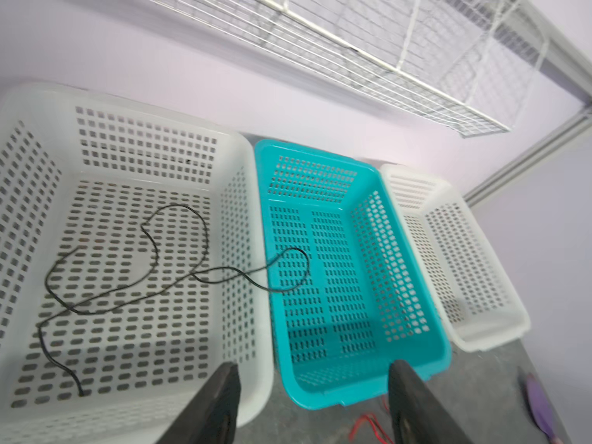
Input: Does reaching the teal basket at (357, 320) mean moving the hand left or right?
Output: right
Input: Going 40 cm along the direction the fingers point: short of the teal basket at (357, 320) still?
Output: no
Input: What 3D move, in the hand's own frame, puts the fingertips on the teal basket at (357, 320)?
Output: 8.8 cm to the right; 24.7 cm down; 27.5 cm forward
